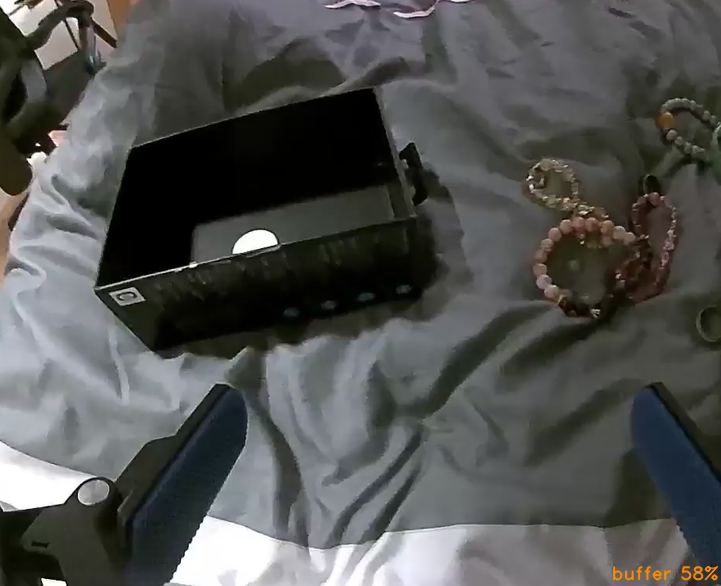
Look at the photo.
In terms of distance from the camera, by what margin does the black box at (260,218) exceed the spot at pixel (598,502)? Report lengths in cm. 15.1 cm
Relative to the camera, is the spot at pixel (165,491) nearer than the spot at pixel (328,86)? yes
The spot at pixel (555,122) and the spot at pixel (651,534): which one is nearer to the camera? the spot at pixel (651,534)
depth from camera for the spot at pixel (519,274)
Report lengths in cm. 24.8 cm
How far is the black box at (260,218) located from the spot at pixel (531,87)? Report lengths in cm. 21.7 cm
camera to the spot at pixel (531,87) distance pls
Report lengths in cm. 31.4 cm
